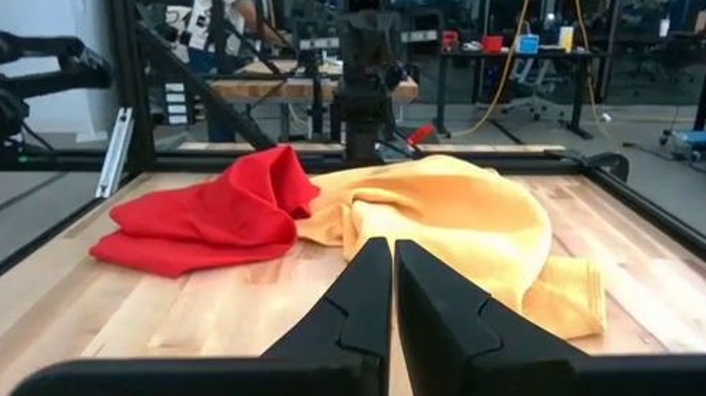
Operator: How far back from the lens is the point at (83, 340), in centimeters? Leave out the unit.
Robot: 38.2
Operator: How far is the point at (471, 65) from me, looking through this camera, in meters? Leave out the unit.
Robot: 4.885
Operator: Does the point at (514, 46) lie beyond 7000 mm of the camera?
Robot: No
